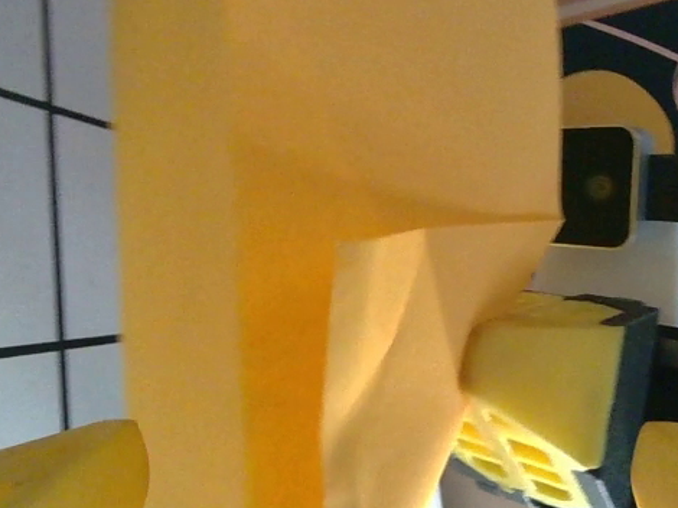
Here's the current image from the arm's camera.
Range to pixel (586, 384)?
Around 0.123 meters.
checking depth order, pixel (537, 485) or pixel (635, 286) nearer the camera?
It looks like pixel (537, 485) is nearer.
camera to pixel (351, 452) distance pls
The depth is 0.095 meters.
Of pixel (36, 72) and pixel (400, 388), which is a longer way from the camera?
The more distant is pixel (36, 72).
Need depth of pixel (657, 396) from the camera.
About 0.178 meters.
